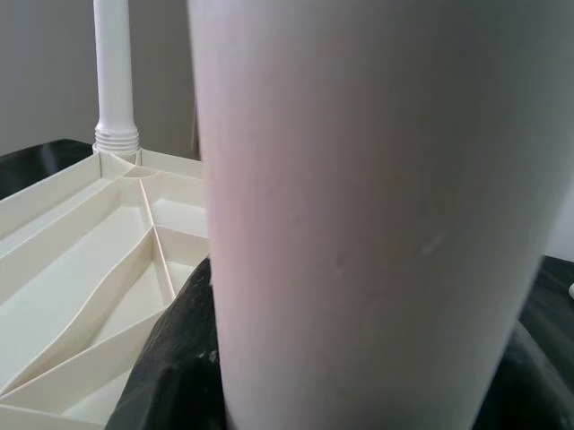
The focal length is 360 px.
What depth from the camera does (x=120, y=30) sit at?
349 millimetres

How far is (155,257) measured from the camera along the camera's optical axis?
10.22 inches

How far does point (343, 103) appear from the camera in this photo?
43mm

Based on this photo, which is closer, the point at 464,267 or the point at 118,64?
the point at 464,267

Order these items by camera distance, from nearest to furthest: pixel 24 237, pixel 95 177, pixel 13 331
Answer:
1. pixel 13 331
2. pixel 24 237
3. pixel 95 177

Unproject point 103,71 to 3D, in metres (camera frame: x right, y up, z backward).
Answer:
(-0.183, 0.136, -0.357)

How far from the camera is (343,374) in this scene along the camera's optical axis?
56mm

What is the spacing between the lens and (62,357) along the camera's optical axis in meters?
0.18

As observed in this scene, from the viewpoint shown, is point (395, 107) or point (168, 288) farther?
point (168, 288)

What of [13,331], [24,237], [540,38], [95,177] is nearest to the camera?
[540,38]

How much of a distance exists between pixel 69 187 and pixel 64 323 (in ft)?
0.54

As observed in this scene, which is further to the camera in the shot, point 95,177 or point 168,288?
point 95,177

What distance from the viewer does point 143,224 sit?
29.9 centimetres

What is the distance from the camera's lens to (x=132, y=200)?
326 millimetres

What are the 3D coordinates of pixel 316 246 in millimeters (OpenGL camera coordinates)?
(4, -5, -50)

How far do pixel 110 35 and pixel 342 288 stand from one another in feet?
1.27

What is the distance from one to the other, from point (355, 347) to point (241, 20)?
0.156 feet

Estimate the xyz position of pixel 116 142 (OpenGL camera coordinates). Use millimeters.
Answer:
(-179, 68, -376)

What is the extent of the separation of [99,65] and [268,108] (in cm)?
38.6

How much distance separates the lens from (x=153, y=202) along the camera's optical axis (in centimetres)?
32.9

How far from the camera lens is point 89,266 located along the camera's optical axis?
0.793 ft
